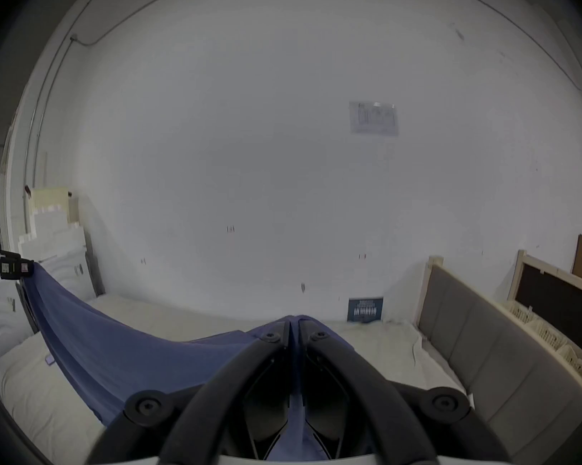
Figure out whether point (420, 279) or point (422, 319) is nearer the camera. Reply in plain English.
Comparing point (422, 319) with point (420, 279), the nearer to the camera is point (422, 319).
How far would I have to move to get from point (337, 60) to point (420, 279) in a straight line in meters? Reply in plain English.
Measured point to point, point (337, 60) and point (420, 279) are 1.169 metres apart.
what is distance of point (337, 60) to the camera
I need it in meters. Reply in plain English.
Seen from the camera, point (337, 60) lies at a depth of 0.738 metres.
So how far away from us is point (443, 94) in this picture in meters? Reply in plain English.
Along the camera's viewing axis, point (443, 94) is 0.694 metres out.
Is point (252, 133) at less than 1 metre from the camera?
Yes
